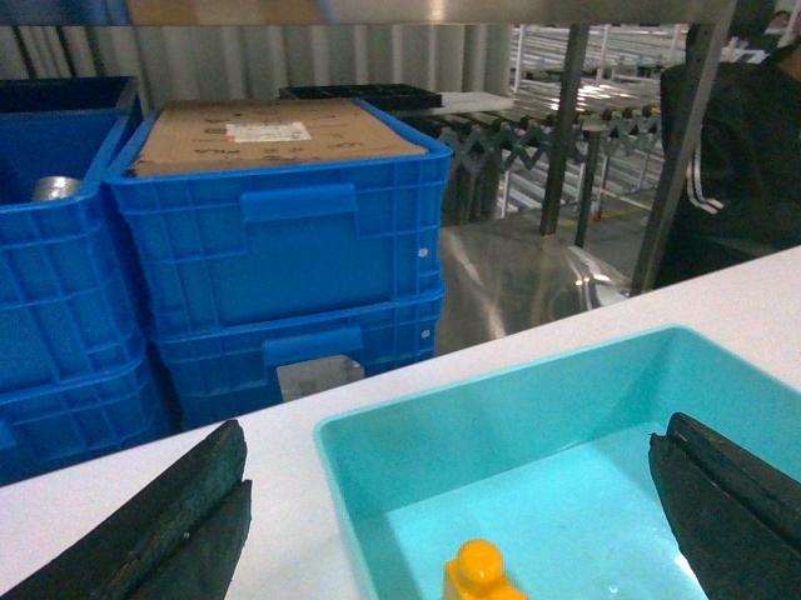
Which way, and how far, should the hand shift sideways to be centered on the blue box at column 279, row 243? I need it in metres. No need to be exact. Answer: Left: 0.13 metres.
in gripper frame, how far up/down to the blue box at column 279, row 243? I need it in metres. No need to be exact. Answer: Down: 0.12 metres.
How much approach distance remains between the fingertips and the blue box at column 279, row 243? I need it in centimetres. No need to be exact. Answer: 38 centimetres.
